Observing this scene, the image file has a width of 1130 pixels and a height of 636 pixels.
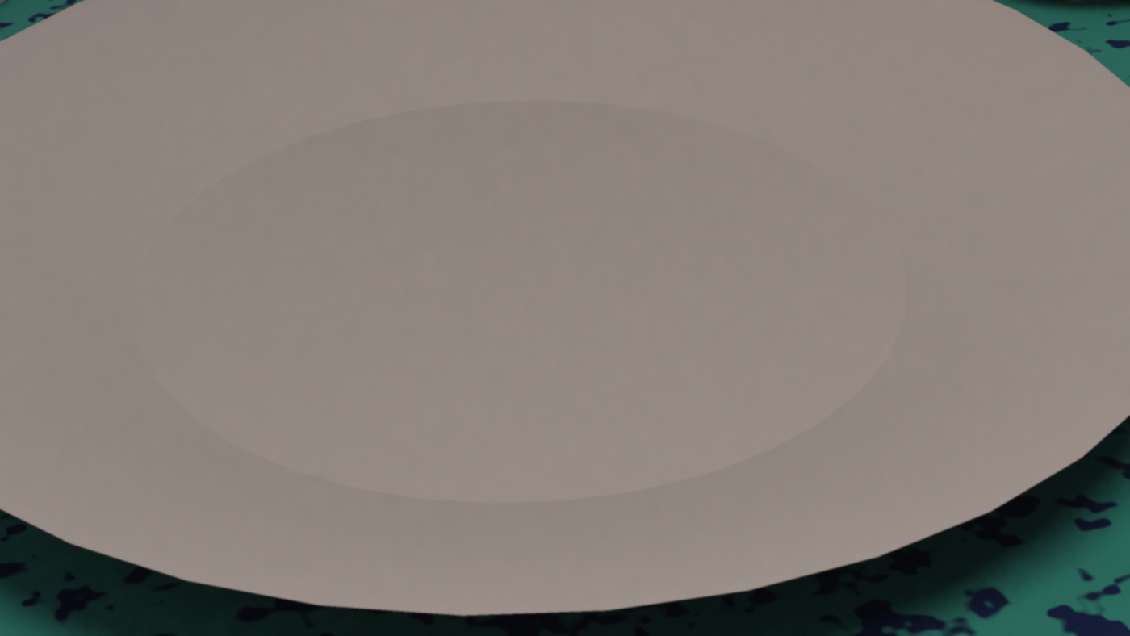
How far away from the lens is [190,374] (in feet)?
1.676

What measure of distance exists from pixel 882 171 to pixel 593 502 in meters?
0.109

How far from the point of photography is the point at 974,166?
550 millimetres

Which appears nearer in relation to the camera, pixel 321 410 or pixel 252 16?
pixel 321 410

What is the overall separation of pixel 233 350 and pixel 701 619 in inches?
3.88

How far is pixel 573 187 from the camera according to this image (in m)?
0.560

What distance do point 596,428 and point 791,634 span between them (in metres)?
0.054

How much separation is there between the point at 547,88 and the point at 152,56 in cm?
7.1

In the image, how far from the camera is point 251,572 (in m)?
0.441

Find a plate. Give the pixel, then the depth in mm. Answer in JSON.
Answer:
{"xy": [549, 288], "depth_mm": 531}

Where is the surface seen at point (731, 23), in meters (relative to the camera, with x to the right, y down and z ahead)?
(0.031, -0.054, 0.594)

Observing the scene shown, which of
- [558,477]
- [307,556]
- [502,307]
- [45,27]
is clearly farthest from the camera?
[45,27]

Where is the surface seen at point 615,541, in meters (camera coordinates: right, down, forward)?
(0.007, 0.032, 0.457)

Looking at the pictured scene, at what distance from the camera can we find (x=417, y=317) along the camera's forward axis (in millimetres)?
524

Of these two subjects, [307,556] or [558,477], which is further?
[558,477]

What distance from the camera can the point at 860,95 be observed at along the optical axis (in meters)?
0.574

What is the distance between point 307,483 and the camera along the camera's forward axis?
18.97 inches

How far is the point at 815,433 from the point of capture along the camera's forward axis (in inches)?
19.37
